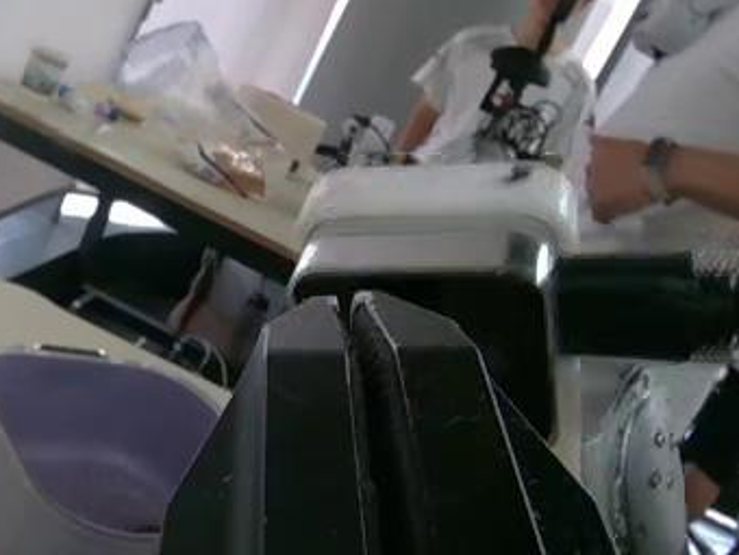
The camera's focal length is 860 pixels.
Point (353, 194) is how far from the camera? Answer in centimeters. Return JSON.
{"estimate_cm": 14.9}

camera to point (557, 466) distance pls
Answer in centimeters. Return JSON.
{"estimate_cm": 7.0}

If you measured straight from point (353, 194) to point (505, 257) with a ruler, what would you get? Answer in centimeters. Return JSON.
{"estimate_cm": 3.1}

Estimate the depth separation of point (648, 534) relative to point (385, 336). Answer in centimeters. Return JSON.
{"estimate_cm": 20.9}

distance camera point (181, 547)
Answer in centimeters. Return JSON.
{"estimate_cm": 6.3}

